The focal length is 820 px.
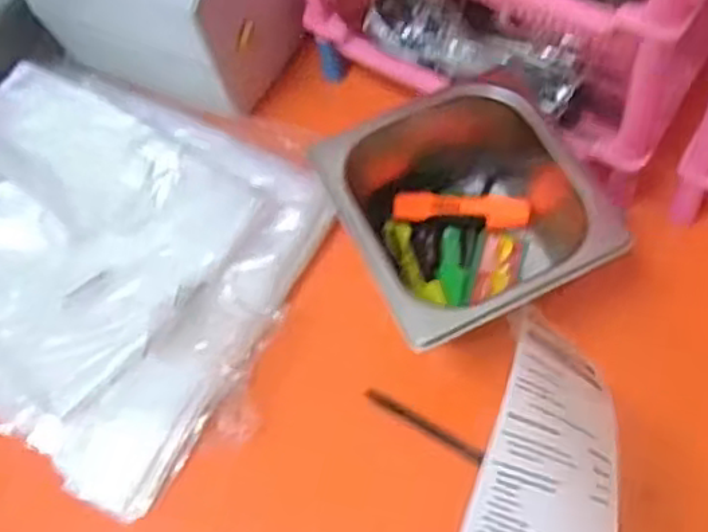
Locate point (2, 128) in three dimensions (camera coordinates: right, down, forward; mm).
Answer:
(-269, -107, 691)

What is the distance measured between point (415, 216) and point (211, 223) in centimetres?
15.2

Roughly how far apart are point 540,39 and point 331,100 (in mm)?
190

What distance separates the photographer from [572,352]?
446 millimetres

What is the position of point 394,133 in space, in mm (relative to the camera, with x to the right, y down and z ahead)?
(31, -95, 592)

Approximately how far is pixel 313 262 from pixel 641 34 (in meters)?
0.30

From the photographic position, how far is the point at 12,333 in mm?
626

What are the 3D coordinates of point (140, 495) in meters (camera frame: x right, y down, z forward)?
(-0.140, 0.155, 0.583)

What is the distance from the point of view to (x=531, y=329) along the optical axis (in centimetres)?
41.5

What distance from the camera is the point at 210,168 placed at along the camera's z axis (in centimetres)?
67.0

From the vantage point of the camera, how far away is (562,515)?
0.38 m

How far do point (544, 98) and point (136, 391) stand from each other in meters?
0.37

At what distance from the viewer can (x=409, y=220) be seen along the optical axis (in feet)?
2.07

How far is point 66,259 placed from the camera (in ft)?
2.12

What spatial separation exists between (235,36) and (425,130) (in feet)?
0.53

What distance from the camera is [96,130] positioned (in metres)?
0.69

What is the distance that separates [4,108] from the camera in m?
0.69

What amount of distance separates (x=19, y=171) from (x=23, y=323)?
0.428ft
